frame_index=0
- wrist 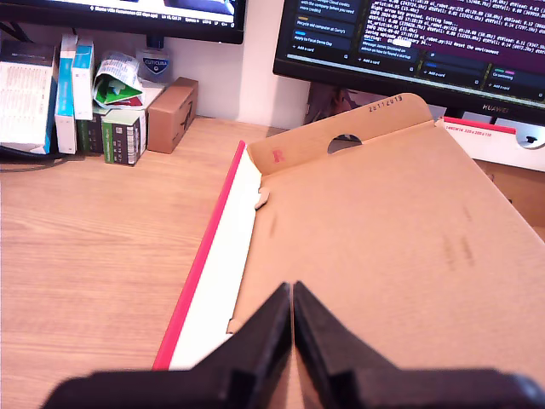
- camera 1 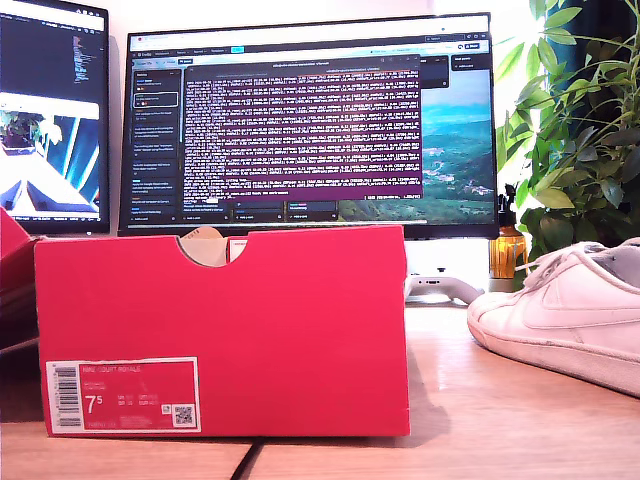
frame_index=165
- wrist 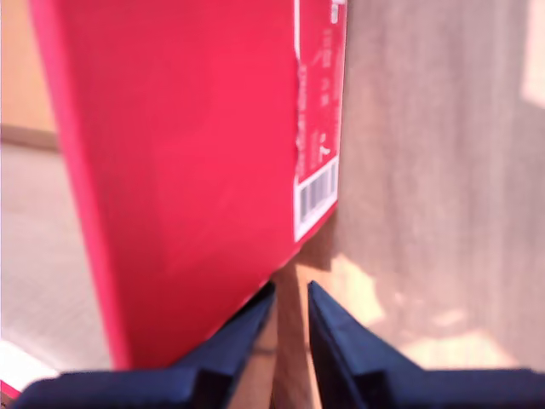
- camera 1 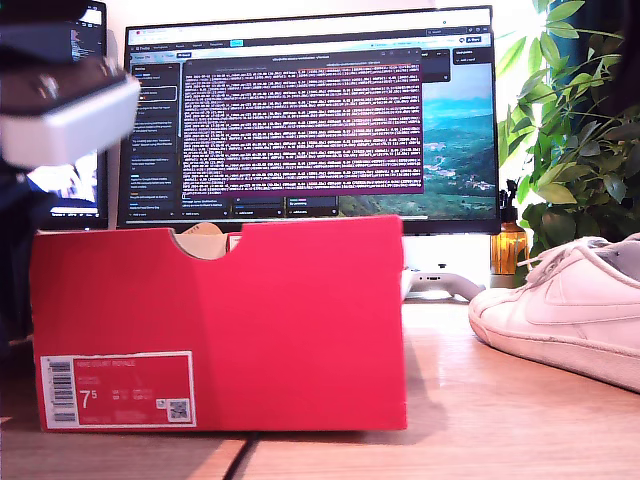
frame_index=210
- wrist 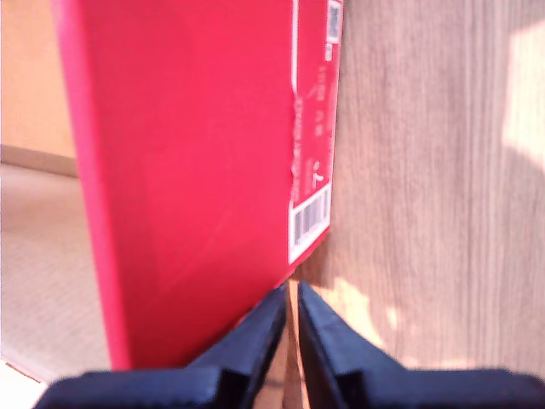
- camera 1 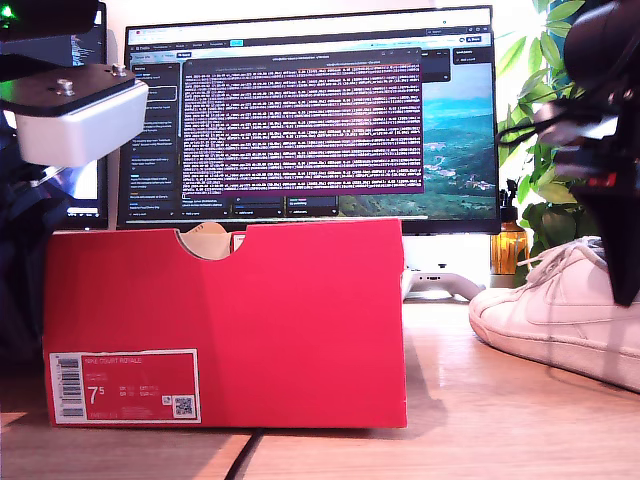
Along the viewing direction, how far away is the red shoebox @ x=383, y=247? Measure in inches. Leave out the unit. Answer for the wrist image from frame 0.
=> 10.6
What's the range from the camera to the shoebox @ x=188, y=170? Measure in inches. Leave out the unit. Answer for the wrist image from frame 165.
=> 3.1
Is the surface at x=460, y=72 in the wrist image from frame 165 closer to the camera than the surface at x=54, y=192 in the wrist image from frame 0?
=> yes
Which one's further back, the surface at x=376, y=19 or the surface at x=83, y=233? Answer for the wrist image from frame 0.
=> surface at x=376, y=19
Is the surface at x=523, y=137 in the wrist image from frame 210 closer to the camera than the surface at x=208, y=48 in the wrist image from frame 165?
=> no
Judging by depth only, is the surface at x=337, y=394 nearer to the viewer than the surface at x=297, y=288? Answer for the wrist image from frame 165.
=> yes
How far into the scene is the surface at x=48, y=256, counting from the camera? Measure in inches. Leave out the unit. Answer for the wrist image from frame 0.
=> 11.7
